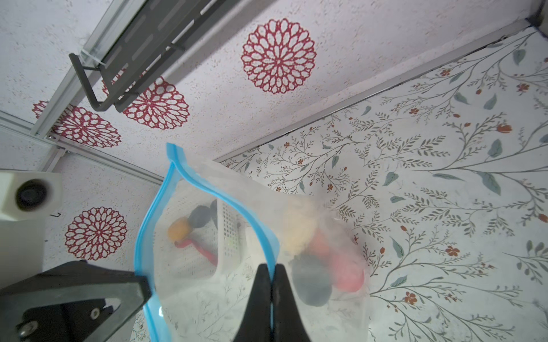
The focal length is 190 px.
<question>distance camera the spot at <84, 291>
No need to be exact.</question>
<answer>12 centimeters</answer>
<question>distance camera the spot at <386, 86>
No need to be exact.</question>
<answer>46 centimeters</answer>
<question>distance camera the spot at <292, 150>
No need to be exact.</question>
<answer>54 centimeters</answer>
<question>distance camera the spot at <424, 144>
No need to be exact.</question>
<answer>36 centimeters</answer>
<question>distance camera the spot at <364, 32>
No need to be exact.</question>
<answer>39 centimeters</answer>
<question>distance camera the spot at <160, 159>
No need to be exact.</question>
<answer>77 centimeters</answer>
